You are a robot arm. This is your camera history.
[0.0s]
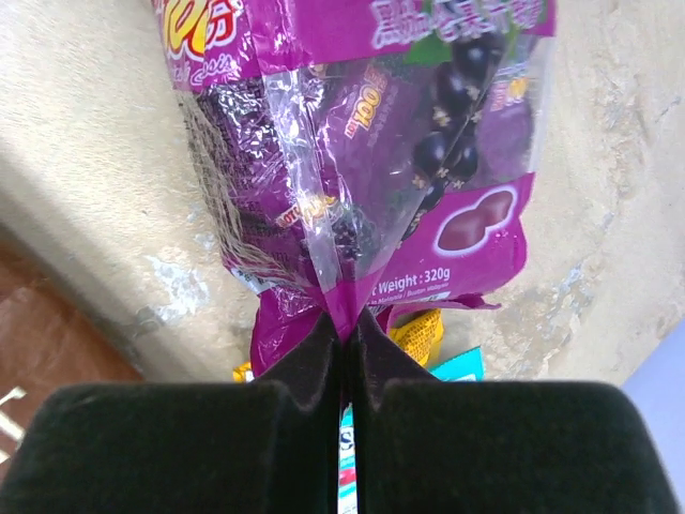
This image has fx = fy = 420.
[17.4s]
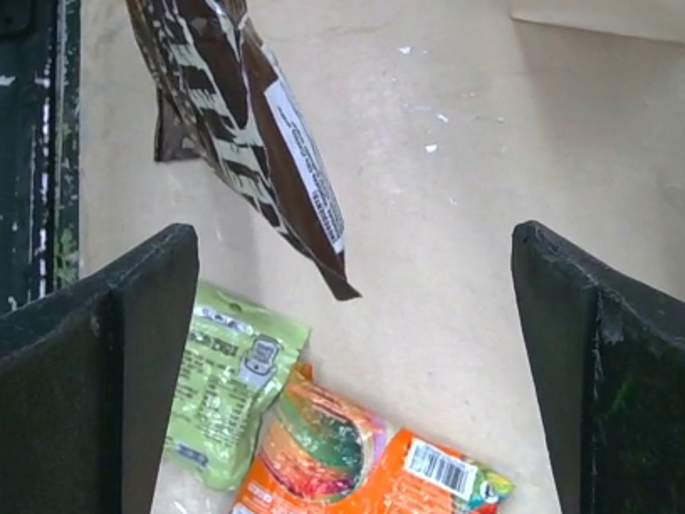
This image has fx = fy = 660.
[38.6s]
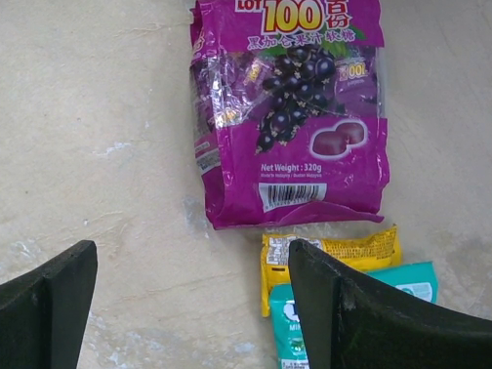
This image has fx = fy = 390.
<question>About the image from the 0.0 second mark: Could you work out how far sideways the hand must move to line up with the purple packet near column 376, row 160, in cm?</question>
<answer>Right 0.8 centimeters</answer>
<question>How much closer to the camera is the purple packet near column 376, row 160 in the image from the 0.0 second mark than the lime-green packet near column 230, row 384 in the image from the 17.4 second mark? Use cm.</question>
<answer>26.4 centimeters</answer>
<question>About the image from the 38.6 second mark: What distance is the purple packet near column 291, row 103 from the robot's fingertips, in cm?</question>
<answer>15.0 centimeters</answer>
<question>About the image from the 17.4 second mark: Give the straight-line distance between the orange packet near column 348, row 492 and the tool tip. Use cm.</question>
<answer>23.5 centimeters</answer>
